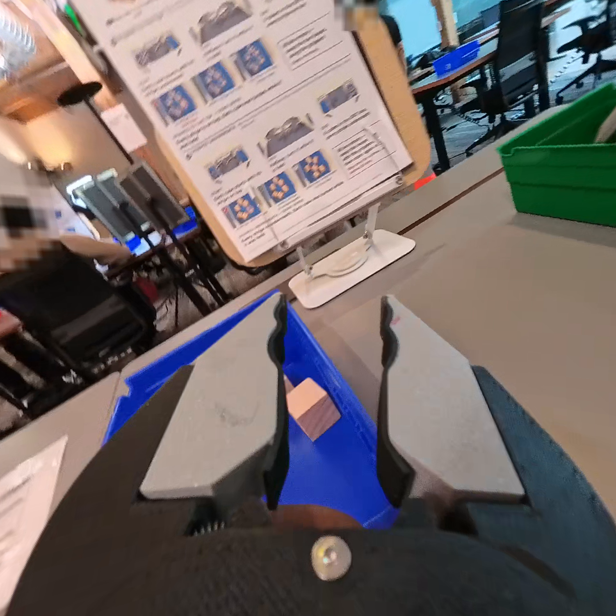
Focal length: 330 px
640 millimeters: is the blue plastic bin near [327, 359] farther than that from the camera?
no

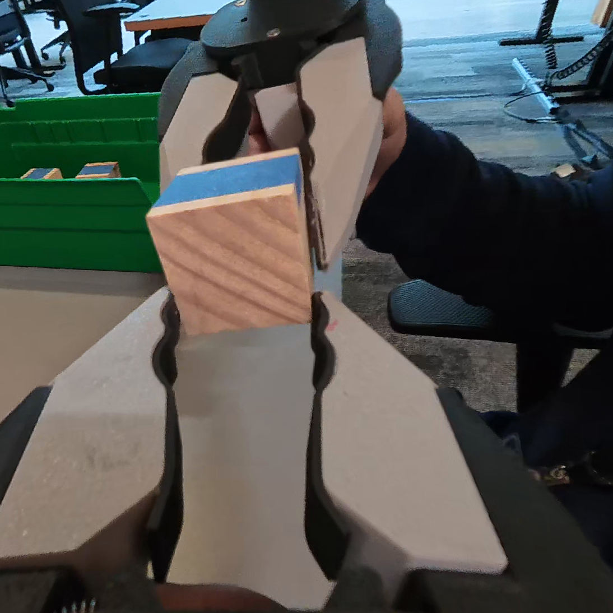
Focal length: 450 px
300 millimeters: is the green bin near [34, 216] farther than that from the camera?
yes

